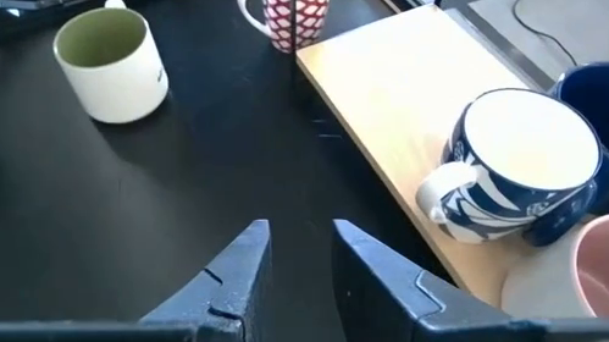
Supposing the image were spun a quarter turn twice, would the red-print mug located at (277,0) lie to the left or right of the handle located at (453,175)?
Right

If this photo were printed on clear film and viewed from the back, would the red-print mug located at (277,0) be on the left or right of the handle?
Right

If the rule is 'grab the blue-patterned white mug located at (510,183) unless it is closer to the camera than the red-print mug located at (277,0)', should the blue-patterned white mug located at (510,183) be grabbed?
No

From the camera's own point of view, is the blue-patterned white mug located at (510,183) toward its left or right?
Right

If pixel size alone were used to judge real size, would that method overestimate or underestimate the red-print mug located at (277,0) relative to the blue-patterned white mug located at (510,183)?
Underestimate

